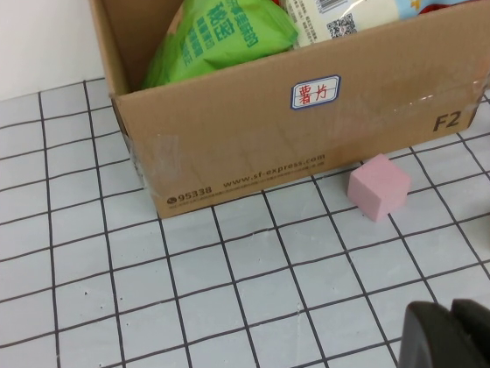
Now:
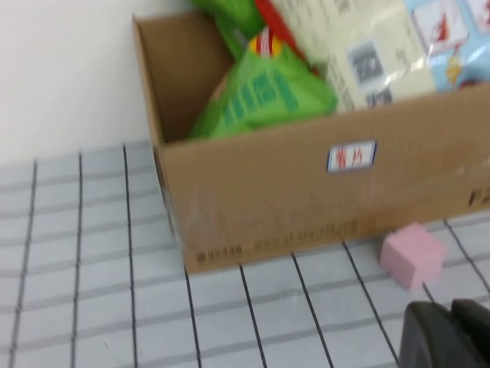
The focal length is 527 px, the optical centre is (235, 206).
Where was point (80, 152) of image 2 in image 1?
[39, 91]
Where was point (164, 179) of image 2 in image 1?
[125, 127]
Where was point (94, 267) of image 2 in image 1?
[66, 213]
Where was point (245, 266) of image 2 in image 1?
[216, 207]
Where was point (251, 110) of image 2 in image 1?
[209, 46]
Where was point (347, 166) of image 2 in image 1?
[312, 101]
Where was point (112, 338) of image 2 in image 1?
[91, 287]
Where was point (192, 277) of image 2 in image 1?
[165, 220]
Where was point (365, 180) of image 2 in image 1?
[330, 115]
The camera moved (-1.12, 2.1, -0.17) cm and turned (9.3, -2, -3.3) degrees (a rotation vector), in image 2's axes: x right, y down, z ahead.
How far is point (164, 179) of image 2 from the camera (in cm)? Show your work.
Same point in image 1: (125, 127)
Lens distortion: small
With the camera's turn undone = (125, 127) rotated by (-9.3, 2, 3.3) degrees = (147, 208)
Disparity in y = 208 − 179 = 29 px
Pixels from centre = 208 − 206 = 2 px
Depth = (focal length × move down − pixels from centre × move ahead) / disparity = (527 × 2.1 − 2 × (-0.17)) / 29 = (1106.7 − (-0.34)) / 29 = 1107.04 / 29 = 38.2 cm
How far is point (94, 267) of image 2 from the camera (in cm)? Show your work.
Same point in image 1: (66, 213)
Lens distortion: small
With the camera's turn undone = (66, 213) rotated by (-9.3, 2, 3.3) degrees = (81, 290)
Disparity in y = 290 − 267 = 23 px
Pixels from centre = 290 − 206 = 84 px
Depth = (focal length × move down − pixels from centre × move ahead) / disparity = (527 × 2.1 − 84 × (-0.17)) / 23 = (1106.7 − (-14.28)) / 23 = 1120.98 / 23 = 48.7 cm
